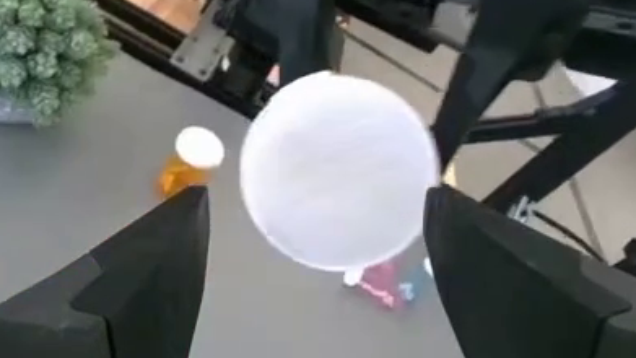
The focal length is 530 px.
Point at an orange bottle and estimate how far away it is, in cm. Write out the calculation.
Position in the image: (196, 158)
Edge pixels: (171, 157), (211, 176)
Span in the image = √((211 - 171)² + (176 - 157)²) = 44 px
Real span ≈ 4.0 cm
Distance from the camera = focal length × real span / span in the image = 530 × 4.0 / 44 = 48.2 cm
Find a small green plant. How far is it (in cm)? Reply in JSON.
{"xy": [26, 49], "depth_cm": 39.5}
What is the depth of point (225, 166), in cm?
56.8
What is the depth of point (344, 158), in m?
0.118
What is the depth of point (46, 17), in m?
0.407
